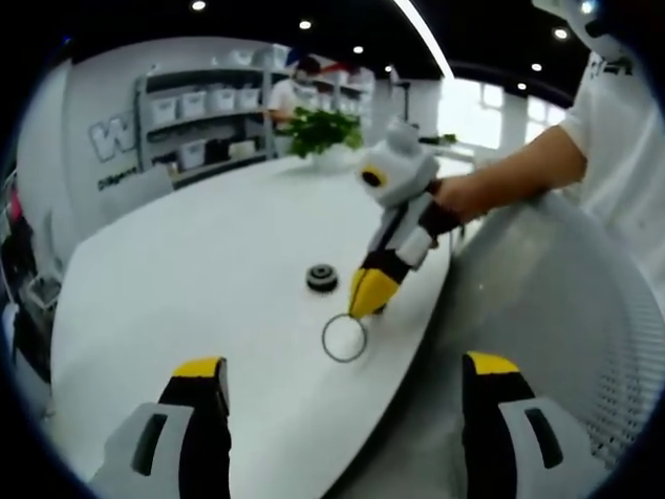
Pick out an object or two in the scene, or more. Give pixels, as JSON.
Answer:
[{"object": "ring", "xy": [345, 338]}]

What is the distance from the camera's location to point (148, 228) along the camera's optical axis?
1.729 ft

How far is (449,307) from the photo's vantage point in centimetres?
26.7

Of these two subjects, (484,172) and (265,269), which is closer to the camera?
(484,172)

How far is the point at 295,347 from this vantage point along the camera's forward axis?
0.219 metres

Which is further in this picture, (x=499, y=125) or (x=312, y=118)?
(x=499, y=125)

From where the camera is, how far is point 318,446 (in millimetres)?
129

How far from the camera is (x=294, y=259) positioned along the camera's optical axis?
36.1 centimetres

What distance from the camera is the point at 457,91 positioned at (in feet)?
11.210

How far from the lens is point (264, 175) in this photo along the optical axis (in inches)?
36.86

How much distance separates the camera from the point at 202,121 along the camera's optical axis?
195.9 cm

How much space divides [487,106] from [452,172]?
427.6cm

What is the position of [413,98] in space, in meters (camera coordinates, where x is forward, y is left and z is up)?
(4.101, -1.868, 3.585)

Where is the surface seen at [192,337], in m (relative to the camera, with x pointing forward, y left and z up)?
(0.221, 0.174, -0.106)

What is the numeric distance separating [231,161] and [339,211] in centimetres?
210.1

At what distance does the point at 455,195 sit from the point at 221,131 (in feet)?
9.711

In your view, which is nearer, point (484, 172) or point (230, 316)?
point (484, 172)

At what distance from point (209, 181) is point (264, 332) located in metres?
1.011
